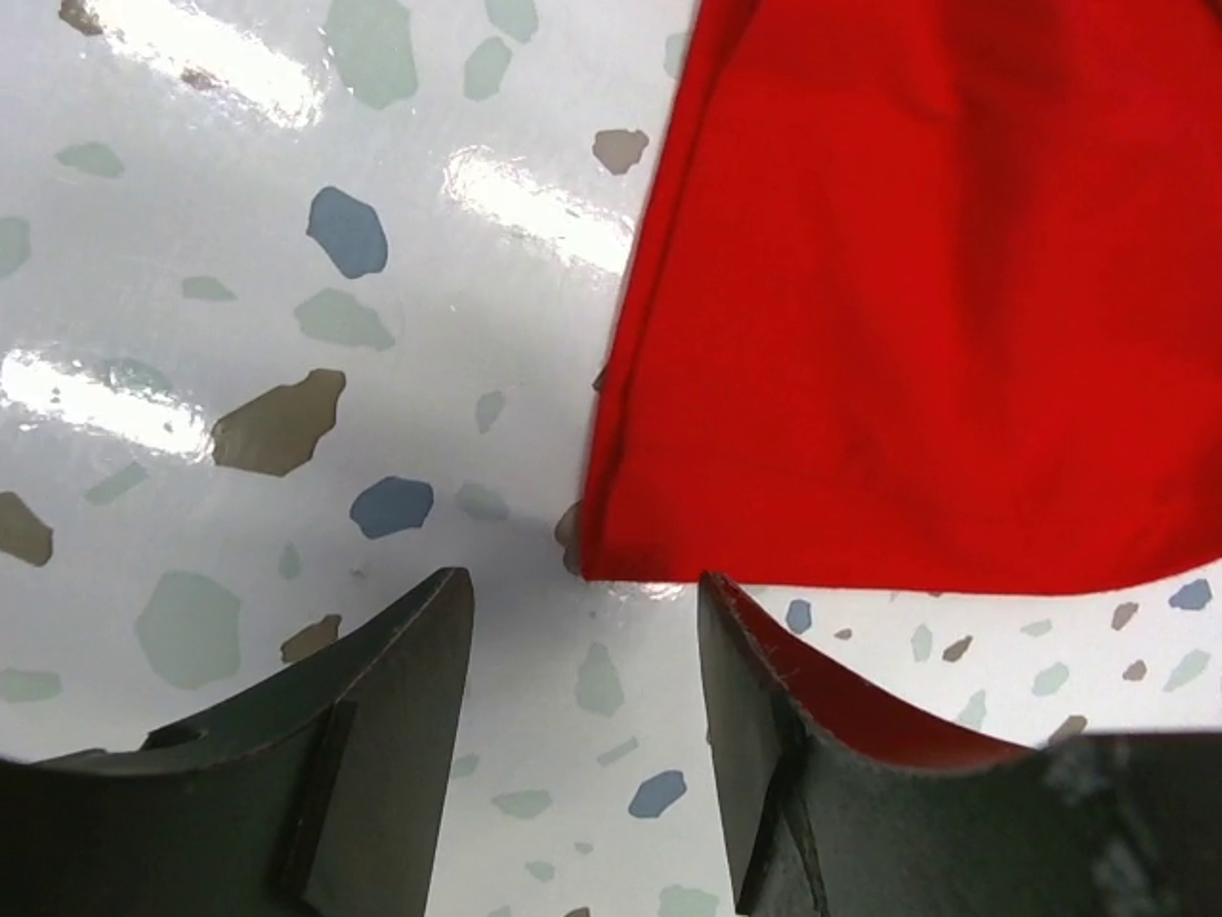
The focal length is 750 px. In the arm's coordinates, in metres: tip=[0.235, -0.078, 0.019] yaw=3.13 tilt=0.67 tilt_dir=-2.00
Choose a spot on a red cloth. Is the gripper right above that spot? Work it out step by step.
Red cloth: at (919, 352)
Spot straight below the gripper: (566, 564)
Error right in the image ≈ 0.086 m
Error up in the image ≈ 0.044 m
Image right, in the arm's axes = (cos(yaw), sin(yaw)) = (cos(3.13), sin(3.13)) = (-1.000, 0.012)
Image up, in the arm's axes = (-sin(yaw), cos(yaw)) = (-0.012, -1.000)
Move = error right · image right + error up · image up = 0.086 · (-1.000, 0.012) + 0.044 · (-0.012, -1.000) = (-0.087, -0.043) m
New position = tip + move = (0.235, -0.078) + (-0.087, -0.043) = (0.148, -0.121) m
Length of the move = √((-0.087)² + (-0.043)²) = 0.097 m
Lined up (within 0.02 m)? 0.097 ≥ 0.02, so no
